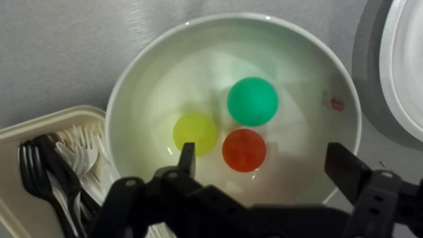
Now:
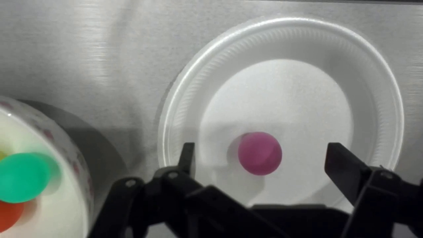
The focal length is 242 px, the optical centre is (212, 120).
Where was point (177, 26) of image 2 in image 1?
out of view
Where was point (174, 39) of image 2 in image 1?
out of view
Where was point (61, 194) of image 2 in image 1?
[272, 128]
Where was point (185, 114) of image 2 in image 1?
[402, 15]
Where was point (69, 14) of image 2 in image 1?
out of view
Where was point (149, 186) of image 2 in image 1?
on the gripper
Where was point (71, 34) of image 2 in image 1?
out of view
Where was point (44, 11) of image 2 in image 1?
out of view
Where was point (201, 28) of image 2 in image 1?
out of view
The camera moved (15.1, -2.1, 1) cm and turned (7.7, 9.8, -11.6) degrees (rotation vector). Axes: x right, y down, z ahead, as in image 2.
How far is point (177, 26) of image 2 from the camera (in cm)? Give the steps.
Same point in image 1: out of view, so can't triangulate
Depth ≈ 21.0 cm
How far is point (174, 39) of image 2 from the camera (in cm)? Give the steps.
Same point in image 1: out of view, so can't triangulate
Depth ≈ 21.2 cm
